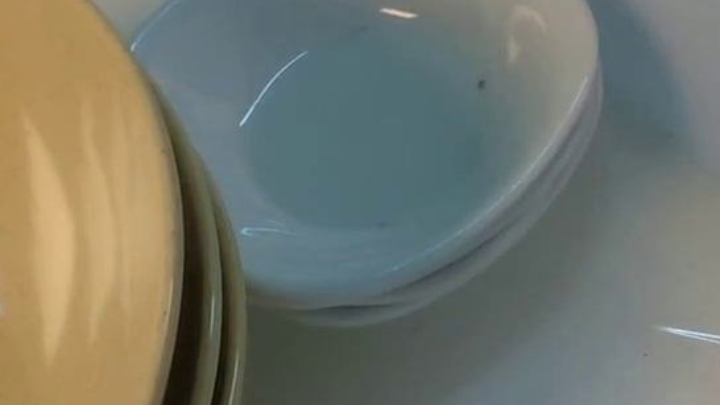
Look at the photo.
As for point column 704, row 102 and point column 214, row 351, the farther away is point column 704, row 102.
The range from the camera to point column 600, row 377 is 314 mm.
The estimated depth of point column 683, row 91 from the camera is 324 mm.
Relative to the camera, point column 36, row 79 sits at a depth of 278 mm.
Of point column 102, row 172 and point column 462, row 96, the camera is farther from point column 462, row 96.
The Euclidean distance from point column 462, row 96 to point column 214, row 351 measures 137 mm.
